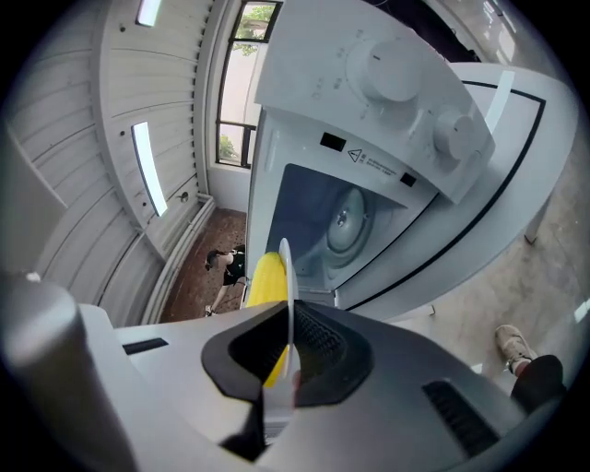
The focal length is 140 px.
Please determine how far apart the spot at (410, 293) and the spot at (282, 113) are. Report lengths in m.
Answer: 0.307 meters.
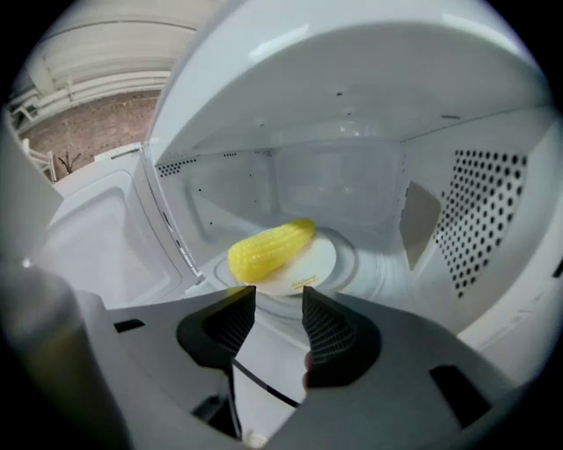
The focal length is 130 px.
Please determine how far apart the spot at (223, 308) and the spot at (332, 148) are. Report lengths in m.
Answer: 0.307 meters.
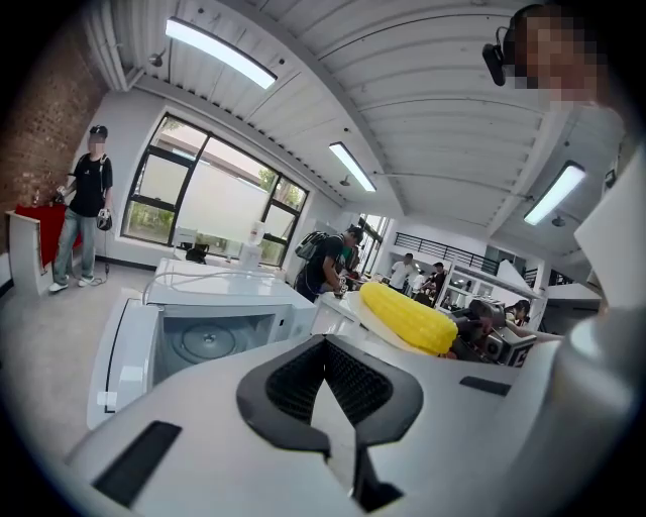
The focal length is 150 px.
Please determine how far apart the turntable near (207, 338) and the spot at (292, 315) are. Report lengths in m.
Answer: 0.305 meters.
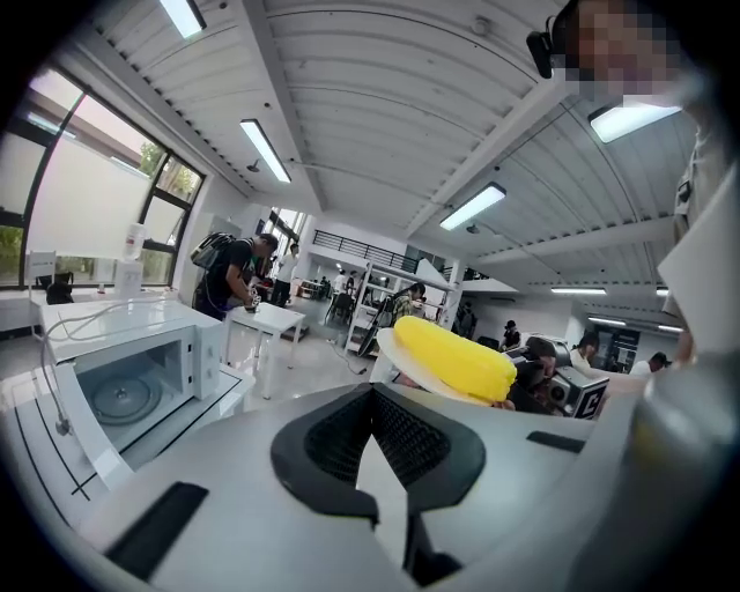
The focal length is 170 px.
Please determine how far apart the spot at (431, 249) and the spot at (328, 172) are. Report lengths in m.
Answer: 2.756 meters.
